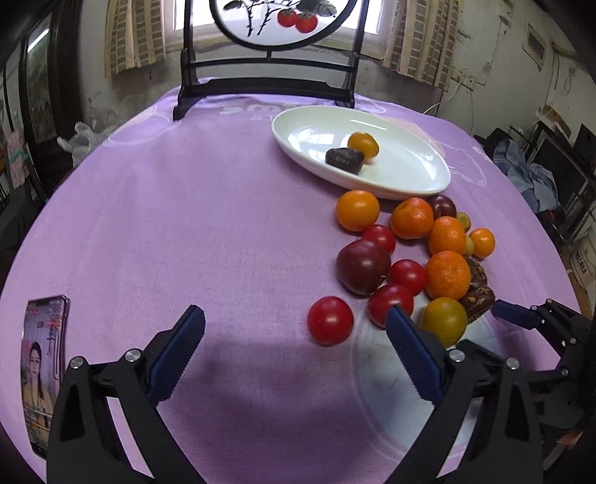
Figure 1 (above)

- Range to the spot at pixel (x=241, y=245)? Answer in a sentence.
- In camera coordinates, the spot at pixel (x=241, y=245) has a depth of 18.3 centimeters.
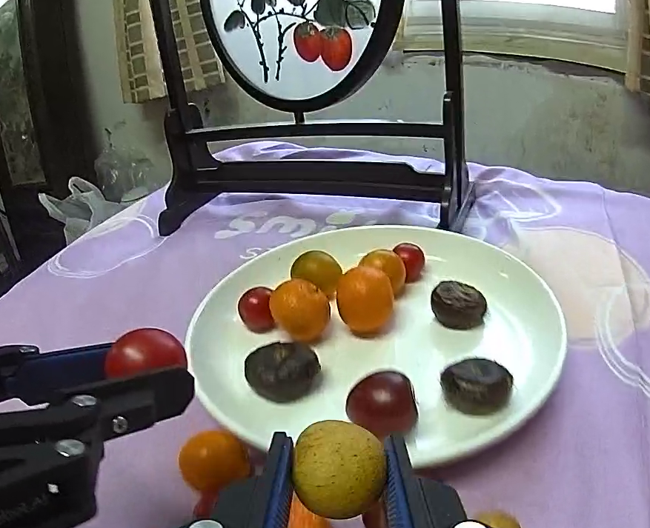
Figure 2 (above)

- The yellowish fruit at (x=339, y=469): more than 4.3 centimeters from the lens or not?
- Yep
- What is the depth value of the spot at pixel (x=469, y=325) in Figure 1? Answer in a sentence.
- The spot at pixel (x=469, y=325) in Figure 1 sits 15.3 centimeters from the camera.
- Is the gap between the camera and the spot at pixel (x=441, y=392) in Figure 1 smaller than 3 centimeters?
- Nope
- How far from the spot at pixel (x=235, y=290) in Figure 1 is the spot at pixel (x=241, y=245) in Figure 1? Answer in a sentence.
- The spot at pixel (x=241, y=245) in Figure 1 and the spot at pixel (x=235, y=290) in Figure 1 are 4.1 centimeters apart.
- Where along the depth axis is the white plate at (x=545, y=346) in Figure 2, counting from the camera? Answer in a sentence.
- Judging by eye, the white plate at (x=545, y=346) in Figure 2 is 26.7 centimeters from the camera.
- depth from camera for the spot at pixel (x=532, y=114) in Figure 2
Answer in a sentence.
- The estimated depth of the spot at pixel (x=532, y=114) in Figure 2 from the camera is 93.8 centimeters.
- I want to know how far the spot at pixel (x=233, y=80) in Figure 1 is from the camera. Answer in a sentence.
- Seen from the camera, the spot at pixel (x=233, y=80) in Figure 1 lies at a depth of 37.7 centimeters.
